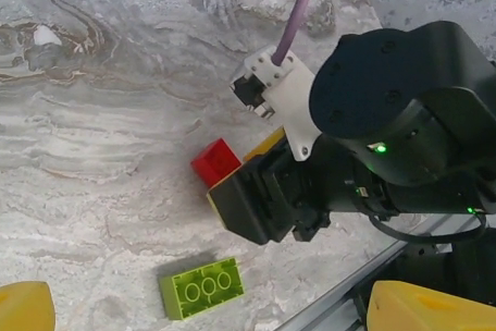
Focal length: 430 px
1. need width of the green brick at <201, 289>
approximately 0.030 m
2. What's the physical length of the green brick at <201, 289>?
approximately 0.066 m
